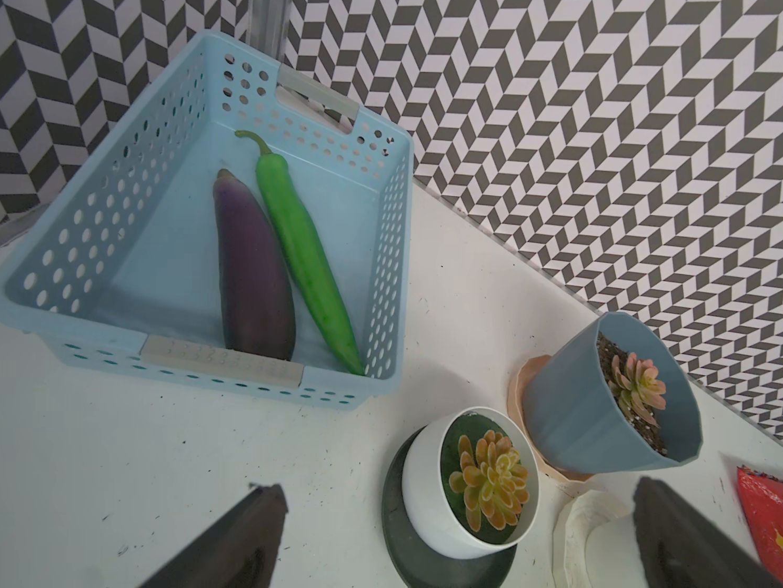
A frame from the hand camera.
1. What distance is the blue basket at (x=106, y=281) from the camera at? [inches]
Looks like 10.6 in.
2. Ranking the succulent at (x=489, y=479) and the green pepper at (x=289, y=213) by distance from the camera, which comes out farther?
Looks like the green pepper.
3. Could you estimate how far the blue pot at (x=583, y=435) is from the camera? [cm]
About 32.1 cm from the camera.
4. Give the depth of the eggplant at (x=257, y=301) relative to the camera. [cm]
Approximately 28.7 cm.
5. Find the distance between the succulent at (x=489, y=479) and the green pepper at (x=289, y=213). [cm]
Around 29.1 cm.
